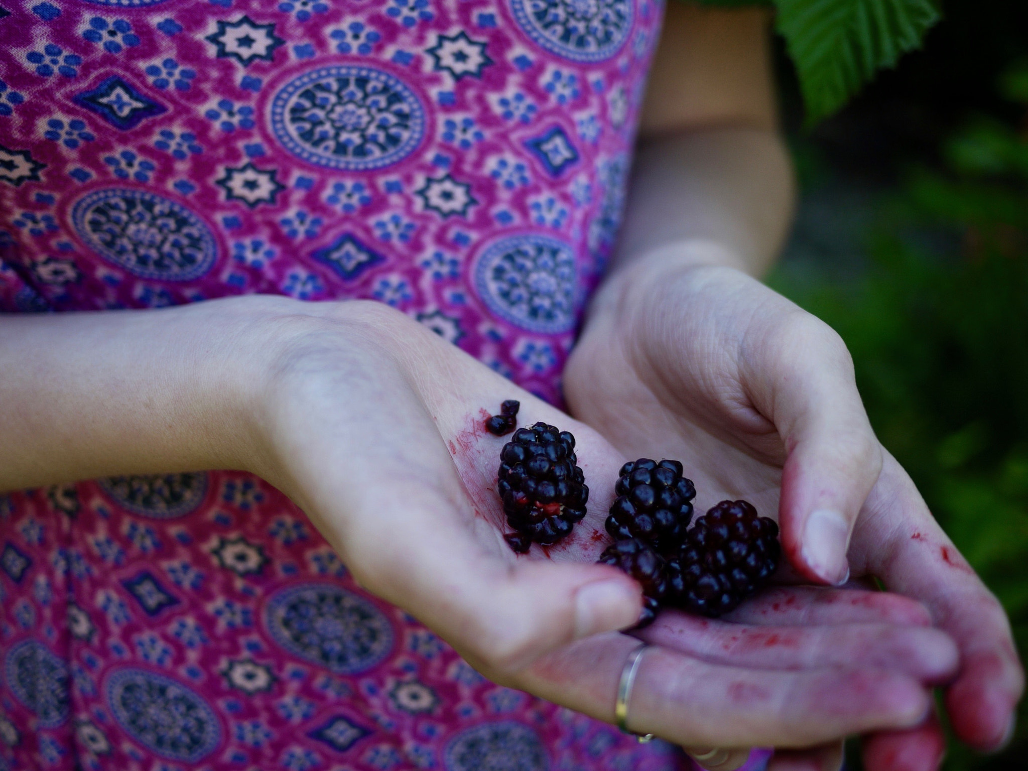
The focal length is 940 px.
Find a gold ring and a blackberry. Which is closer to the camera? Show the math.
Gold ring: pixel (628, 692), depth ≈ 16.8 cm
Blackberry: pixel (541, 484), depth ≈ 19.9 cm
Comparison: 16.8 < 19.9
Closer: gold ring
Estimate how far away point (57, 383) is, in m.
0.20
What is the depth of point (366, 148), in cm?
21.5
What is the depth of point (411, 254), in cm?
22.8
